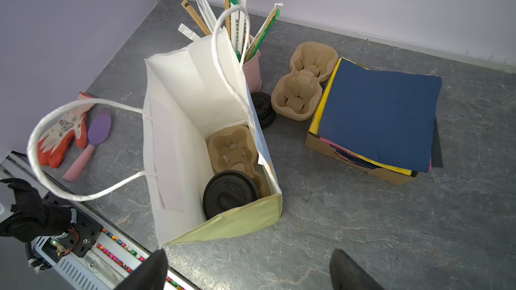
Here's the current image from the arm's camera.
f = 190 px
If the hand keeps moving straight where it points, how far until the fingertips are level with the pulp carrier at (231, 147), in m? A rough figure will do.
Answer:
0.36 m
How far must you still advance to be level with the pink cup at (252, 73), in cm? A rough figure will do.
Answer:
43 cm
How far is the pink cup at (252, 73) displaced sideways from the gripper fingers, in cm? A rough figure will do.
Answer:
right 2 cm
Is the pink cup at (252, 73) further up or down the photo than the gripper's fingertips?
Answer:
up
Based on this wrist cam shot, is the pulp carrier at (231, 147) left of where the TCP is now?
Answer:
yes
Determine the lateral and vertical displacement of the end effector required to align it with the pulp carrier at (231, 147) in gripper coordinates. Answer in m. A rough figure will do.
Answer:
left 0.03 m; down 0.11 m
